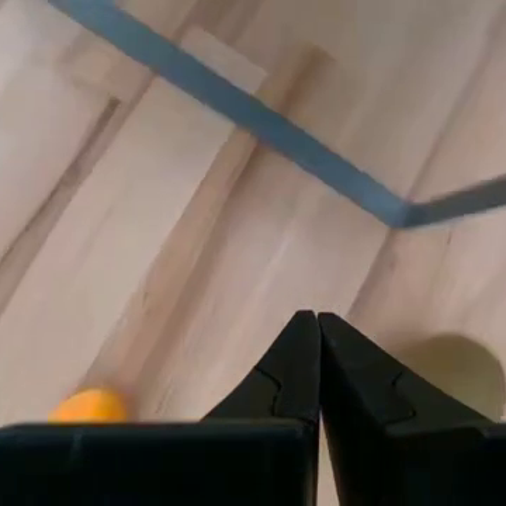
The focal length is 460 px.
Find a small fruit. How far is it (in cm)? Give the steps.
Pixel: (93, 406)
Endpoints: (59, 405), (122, 405)
Size in the image = 122 - 59 = 63 px
True size ≈ 2.5 cm
Distance = focal length * true size / size in the image = 460 * 2.5 / 63 = 18.3 cm
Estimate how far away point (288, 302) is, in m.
0.216
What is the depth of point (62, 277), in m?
0.195
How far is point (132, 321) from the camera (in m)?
0.201
